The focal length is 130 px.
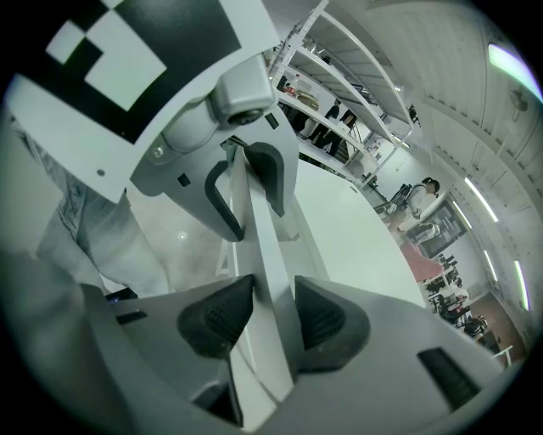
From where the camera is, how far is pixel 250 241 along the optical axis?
0.119m

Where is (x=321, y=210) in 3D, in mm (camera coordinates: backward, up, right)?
(-362, 5, 144)

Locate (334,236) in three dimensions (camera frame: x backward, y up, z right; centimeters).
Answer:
(-31.0, -6.4, 16.2)

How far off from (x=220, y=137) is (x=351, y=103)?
2.049m

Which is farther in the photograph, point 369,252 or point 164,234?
point 164,234

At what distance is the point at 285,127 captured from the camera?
0.091 m

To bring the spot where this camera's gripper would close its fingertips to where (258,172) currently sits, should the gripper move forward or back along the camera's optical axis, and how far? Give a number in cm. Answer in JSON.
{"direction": "forward", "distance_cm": 3.0}

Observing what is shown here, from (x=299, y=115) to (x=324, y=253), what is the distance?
10.486 feet

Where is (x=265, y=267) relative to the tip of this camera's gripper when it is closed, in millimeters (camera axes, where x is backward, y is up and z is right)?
(11, 10, 1)

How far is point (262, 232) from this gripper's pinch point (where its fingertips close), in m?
0.036

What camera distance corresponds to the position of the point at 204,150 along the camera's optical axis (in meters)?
0.076

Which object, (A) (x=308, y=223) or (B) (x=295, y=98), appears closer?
(A) (x=308, y=223)

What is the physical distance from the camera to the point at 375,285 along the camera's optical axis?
256 mm

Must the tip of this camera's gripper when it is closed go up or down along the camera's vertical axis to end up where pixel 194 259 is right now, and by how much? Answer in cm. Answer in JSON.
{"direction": "down", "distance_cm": 28.5}

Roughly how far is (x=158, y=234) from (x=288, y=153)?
112.4 cm

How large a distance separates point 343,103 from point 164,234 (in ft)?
8.678

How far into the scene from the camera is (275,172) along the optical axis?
111 mm

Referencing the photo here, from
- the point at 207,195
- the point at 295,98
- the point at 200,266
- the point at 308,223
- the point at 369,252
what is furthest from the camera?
the point at 295,98

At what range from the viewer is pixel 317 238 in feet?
0.894

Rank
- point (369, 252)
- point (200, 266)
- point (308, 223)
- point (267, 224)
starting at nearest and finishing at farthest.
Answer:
point (267, 224)
point (308, 223)
point (369, 252)
point (200, 266)

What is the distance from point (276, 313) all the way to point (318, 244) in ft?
0.683

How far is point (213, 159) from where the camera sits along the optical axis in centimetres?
8.0

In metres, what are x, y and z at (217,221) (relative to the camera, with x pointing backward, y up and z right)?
(-0.104, -0.008, -0.047)

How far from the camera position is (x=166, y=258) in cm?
70.7

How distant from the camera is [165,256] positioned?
0.711m

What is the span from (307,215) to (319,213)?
0.055 metres

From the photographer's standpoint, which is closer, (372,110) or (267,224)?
(267,224)
